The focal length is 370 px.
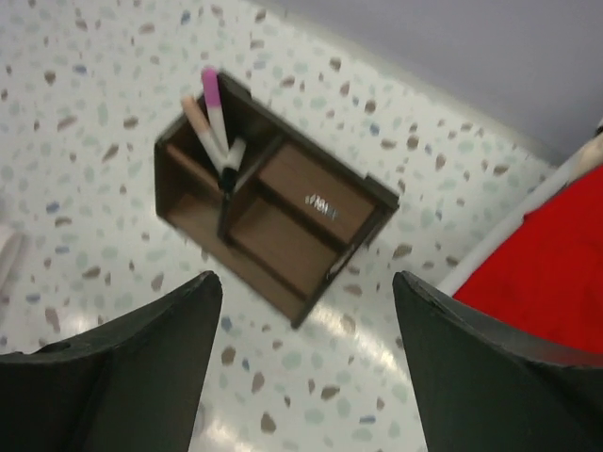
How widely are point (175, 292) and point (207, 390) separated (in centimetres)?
30.3

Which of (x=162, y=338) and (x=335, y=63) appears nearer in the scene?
(x=162, y=338)

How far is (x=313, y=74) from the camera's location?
1.580ft

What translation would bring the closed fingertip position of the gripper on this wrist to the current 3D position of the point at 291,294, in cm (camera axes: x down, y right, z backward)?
(4.3, -1.5, -21.0)

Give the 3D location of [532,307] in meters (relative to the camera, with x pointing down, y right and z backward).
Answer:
(0.063, 0.186, -0.305)

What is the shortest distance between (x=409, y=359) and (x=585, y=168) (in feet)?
0.99

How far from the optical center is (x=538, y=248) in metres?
0.30

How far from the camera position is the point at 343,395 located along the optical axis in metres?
0.38

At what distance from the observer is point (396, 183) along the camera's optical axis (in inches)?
17.44

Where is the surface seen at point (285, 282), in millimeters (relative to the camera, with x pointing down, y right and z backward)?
(44, -20, -327)

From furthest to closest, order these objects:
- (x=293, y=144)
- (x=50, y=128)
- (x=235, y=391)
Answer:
(x=50, y=128) → (x=235, y=391) → (x=293, y=144)

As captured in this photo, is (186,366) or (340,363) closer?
(186,366)

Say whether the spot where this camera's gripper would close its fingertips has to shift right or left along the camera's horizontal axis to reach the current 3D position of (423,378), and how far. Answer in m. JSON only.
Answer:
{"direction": "right", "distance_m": 0.036}

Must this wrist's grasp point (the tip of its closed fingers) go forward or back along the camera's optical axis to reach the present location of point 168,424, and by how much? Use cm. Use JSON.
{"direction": "back", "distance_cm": 5.3}

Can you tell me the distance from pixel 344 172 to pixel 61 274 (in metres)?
0.34

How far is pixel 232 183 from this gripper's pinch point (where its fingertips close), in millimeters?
166

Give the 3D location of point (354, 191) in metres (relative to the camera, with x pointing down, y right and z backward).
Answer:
(-0.032, 0.037, -0.298)

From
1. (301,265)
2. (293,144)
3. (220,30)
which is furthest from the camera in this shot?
(220,30)

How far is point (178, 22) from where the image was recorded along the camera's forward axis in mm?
501

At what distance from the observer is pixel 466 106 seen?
48.3 cm

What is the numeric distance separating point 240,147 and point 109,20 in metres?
0.34

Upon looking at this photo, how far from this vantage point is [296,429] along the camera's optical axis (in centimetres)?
36.9

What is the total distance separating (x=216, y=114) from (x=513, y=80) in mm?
351

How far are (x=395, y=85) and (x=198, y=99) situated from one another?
0.28 meters

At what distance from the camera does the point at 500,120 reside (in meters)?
0.48

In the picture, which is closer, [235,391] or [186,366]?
[186,366]

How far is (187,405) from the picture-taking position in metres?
0.11
